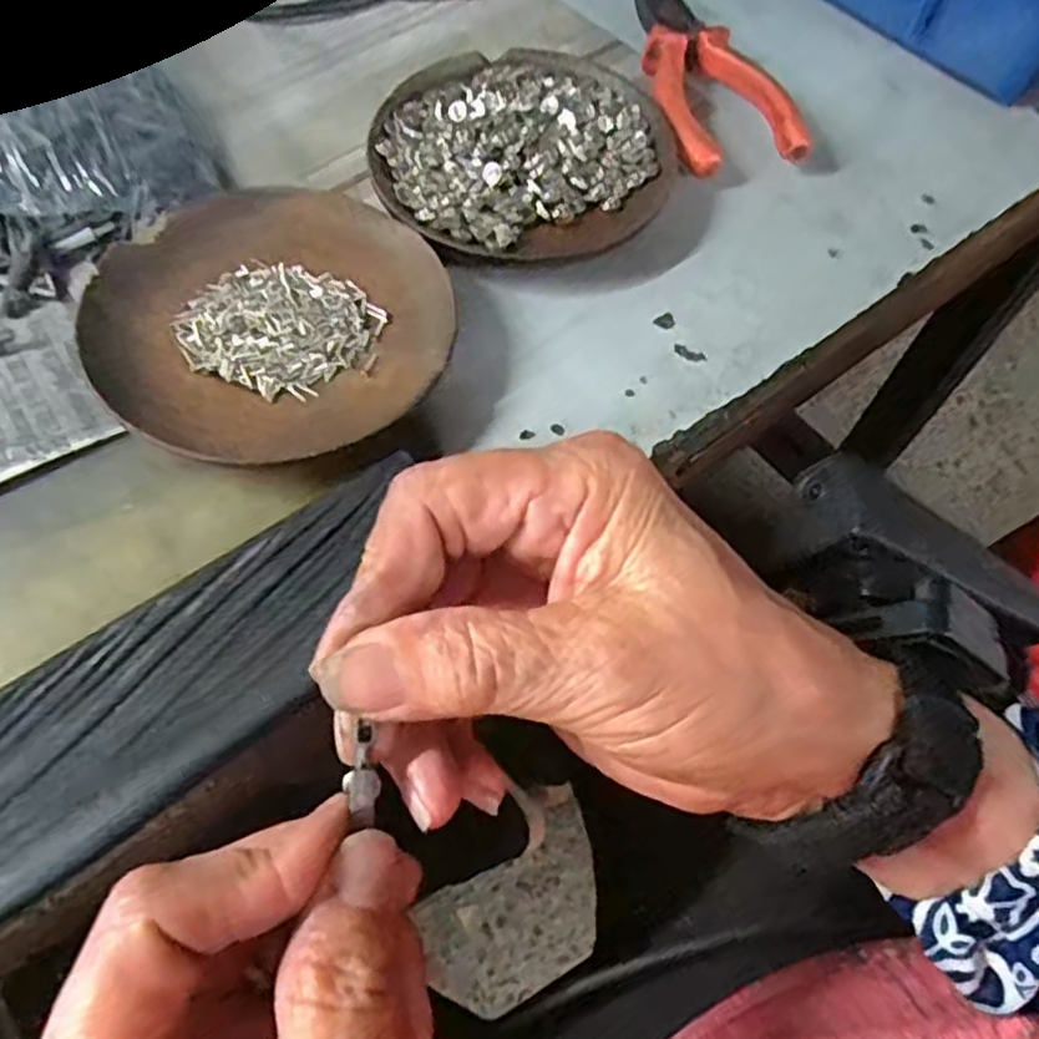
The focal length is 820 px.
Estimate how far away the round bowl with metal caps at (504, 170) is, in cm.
31.6
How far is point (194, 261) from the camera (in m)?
0.263
